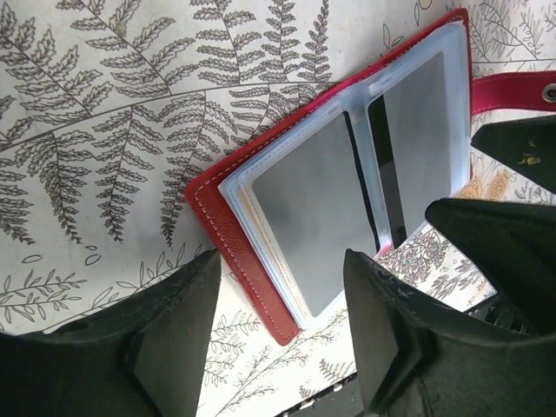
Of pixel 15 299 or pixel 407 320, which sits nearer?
pixel 407 320

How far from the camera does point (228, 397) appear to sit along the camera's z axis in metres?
0.19

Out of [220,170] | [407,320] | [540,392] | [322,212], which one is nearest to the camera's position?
[540,392]

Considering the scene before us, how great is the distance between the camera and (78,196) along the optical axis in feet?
0.38

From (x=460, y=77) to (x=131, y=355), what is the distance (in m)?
0.18

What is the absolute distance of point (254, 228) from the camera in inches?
5.66

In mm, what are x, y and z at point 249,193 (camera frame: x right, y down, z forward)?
(-10, -5, 137)

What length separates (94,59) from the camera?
0.347ft

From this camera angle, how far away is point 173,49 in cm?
11.6

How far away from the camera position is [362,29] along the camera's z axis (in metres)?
0.15

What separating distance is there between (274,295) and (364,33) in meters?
0.12

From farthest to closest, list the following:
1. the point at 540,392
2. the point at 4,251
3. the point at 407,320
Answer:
the point at 4,251 → the point at 407,320 → the point at 540,392

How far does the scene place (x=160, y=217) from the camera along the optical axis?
0.438 feet

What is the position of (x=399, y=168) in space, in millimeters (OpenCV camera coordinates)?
(57, -19, 174)

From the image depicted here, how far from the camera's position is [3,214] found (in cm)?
10.7

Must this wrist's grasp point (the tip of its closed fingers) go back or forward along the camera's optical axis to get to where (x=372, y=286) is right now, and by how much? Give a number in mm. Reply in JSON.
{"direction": "back", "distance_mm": 48}

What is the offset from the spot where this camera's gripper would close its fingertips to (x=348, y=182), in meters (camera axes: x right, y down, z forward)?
(0.029, -0.032, 0.013)

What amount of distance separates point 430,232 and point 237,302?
139 millimetres

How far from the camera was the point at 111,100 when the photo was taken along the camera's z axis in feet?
0.37

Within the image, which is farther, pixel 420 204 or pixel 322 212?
pixel 420 204

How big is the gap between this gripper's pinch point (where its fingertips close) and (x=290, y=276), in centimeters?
1.7

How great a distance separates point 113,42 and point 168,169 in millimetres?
42

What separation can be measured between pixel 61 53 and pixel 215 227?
7.2 cm

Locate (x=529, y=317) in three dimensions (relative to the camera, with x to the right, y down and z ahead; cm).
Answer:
(10.2, 4.4, 14.7)

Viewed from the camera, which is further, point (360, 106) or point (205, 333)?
point (360, 106)

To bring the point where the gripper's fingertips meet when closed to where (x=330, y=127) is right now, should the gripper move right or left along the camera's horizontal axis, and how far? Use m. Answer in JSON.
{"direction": "right", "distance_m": 0.019}

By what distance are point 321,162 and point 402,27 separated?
0.07m
